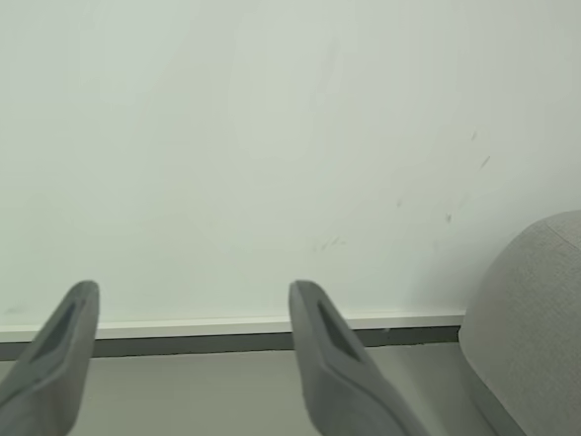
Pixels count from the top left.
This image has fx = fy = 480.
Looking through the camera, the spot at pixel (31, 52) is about 0.54 meters away.
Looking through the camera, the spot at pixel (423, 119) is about 0.72 meters away.
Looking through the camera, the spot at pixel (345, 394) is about 0.08 meters away.
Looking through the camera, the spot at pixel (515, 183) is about 0.80 meters away.
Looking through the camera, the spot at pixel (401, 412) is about 0.08 meters away.
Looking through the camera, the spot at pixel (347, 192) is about 0.73 meters away.
